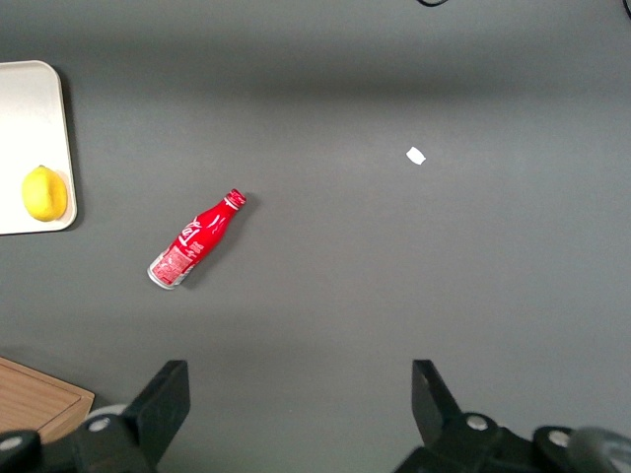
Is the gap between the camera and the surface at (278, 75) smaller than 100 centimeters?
Yes
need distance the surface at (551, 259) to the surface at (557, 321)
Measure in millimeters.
About 99 millimeters
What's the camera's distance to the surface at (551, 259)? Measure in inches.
About 24 inches
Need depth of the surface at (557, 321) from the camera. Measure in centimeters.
About 61 centimeters
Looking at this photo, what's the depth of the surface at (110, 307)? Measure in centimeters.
About 60 centimeters
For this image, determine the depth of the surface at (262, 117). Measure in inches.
About 23 inches
